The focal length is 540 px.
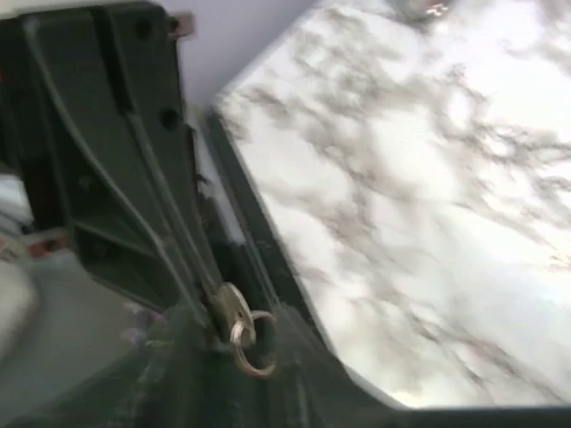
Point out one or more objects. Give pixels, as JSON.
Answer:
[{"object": "ring", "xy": [254, 342]}]

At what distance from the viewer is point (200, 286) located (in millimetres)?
175

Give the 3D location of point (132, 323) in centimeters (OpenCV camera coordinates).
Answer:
(-17.1, 12.2, 58.2)

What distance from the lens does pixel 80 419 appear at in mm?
72

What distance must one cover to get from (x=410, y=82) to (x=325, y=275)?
20.0 cm

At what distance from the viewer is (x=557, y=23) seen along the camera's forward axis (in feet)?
1.471

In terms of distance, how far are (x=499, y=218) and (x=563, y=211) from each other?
4.1cm

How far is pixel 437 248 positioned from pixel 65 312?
1.627ft

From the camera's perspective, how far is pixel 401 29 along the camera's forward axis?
0.560 meters

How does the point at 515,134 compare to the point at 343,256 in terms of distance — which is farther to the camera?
the point at 343,256

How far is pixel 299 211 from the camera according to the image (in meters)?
0.517

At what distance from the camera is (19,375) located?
2.207 feet

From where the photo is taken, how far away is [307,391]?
0.086 metres

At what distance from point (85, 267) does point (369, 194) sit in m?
0.307

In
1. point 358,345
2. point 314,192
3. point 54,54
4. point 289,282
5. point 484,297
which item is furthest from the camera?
point 314,192

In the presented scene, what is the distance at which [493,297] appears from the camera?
0.367 metres

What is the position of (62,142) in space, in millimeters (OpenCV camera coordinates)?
(-83, -26, 196)

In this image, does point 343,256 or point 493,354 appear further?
point 343,256
